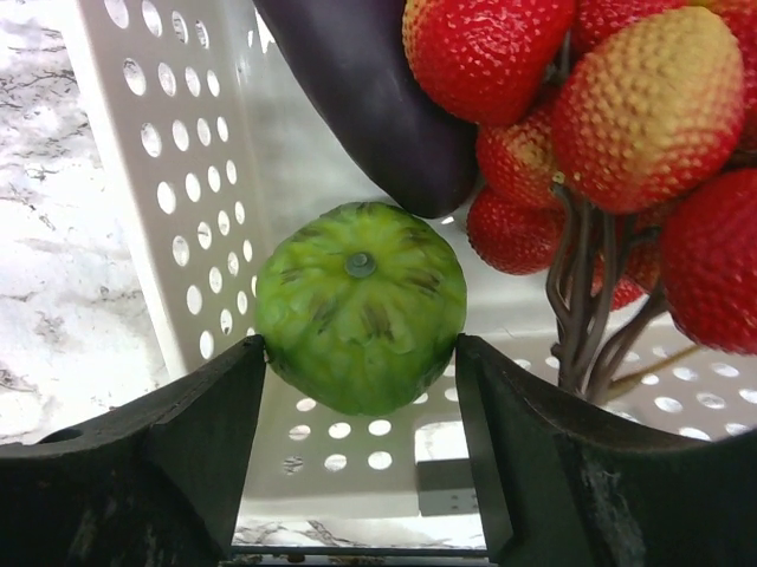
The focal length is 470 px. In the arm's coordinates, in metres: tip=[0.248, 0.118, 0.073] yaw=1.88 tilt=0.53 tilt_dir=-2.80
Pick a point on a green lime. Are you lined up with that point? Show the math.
Green lime: pixel (361, 305)
Going straight down, the gripper lands at: (363, 347)
Gap right in the picture ≈ 0.001 m
Gap up in the picture ≈ 0.020 m
Picture right, in the arm's axes = (cos(yaw), sin(yaw)) = (cos(1.88), sin(1.88)) = (-0.304, 0.953)
Picture up, in the arm's axes = (-sin(yaw), cos(yaw)) = (-0.953, -0.304)
Move = gap right × picture right + gap up × picture up = 0.001 × (-0.304, 0.953) + 0.020 × (-0.953, -0.304) = (-0.019, -0.005) m
Goal = tip + move = (0.248, 0.118) + (-0.019, -0.005) = (0.229, 0.113) m
Length of the move = √((-0.019)² + (-0.005)²) = 0.01965 m
Lined up (within 0.02 m)? 0.01965 < 0.02, so yes
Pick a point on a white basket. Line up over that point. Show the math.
White basket: pixel (153, 178)
Going straight down, the gripper lands at: (363, 347)
Gap right in the picture ≈ -0.050 m
Gap up in the picture ≈ 0.056 m
Picture right, in the arm's axes = (cos(yaw), sin(yaw)) = (cos(1.88), sin(1.88)) = (-0.304, 0.953)
Picture up, in the arm's axes = (-sin(yaw), cos(yaw)) = (-0.953, -0.304)
Move = gap right × picture right + gap up × picture up = -0.050 × (-0.304, 0.953) + 0.056 × (-0.953, -0.304) = (-0.038, -0.065) m
Goal = tip + move = (0.248, 0.118) + (-0.038, -0.065) = (0.210, 0.053) m
Length of the move = √((-0.038)² + (-0.065)²) = 0.075 m
Lined up before moving (within 0.02 m)? 0.075 ≥ 0.02, so no
